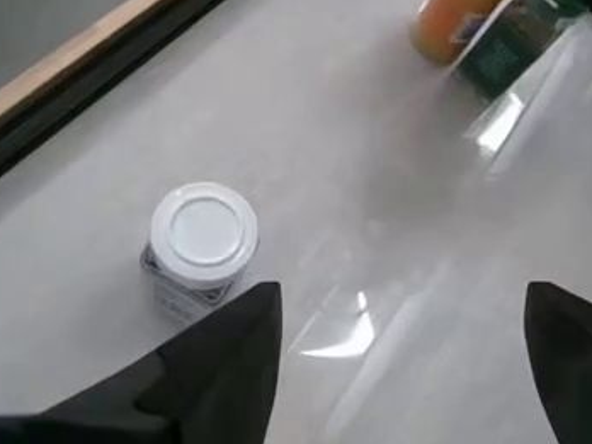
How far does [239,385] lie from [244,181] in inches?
11.65

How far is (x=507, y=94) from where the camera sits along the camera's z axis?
447 mm

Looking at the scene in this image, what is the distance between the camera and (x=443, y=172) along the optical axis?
15.97 inches

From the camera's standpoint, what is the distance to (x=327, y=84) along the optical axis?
41.2 centimetres

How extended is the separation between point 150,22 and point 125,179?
0.114 m

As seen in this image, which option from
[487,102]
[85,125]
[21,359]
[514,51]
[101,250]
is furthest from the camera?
[487,102]

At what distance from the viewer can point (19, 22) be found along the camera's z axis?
1.354 m

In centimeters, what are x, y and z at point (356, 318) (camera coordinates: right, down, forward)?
(3.9, 6.2, 35.2)

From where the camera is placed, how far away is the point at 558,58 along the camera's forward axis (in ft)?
1.562

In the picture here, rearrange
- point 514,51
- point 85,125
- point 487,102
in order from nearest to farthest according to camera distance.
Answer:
point 85,125 → point 514,51 → point 487,102

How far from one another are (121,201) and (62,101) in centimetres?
7.1

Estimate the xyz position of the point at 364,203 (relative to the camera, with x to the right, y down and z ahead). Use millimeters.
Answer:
(49, -13, 382)

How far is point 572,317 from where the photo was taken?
0.083 meters

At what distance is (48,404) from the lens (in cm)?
30.3

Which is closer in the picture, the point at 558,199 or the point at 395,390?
the point at 395,390

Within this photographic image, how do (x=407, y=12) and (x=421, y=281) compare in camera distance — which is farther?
(x=407, y=12)

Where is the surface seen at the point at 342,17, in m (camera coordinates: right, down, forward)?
(0.038, -0.164, 0.438)

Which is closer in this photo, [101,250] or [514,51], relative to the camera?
[101,250]

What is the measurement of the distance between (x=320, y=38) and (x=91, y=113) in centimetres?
17.7

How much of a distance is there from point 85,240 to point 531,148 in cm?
33.6

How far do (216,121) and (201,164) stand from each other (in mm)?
34

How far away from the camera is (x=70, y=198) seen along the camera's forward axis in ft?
1.128

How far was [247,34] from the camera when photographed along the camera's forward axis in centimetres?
41.3
